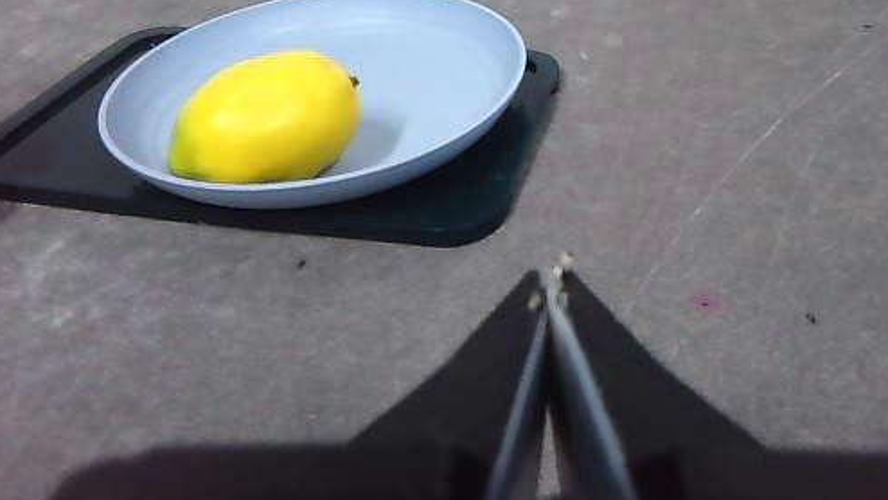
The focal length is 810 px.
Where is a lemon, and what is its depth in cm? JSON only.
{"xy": [274, 117], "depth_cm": 32.5}
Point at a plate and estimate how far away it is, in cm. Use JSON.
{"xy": [437, 60], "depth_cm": 44.0}
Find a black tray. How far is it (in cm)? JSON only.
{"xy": [45, 155], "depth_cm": 39.6}
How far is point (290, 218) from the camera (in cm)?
34.5
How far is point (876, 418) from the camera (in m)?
0.255
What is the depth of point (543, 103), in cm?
41.6
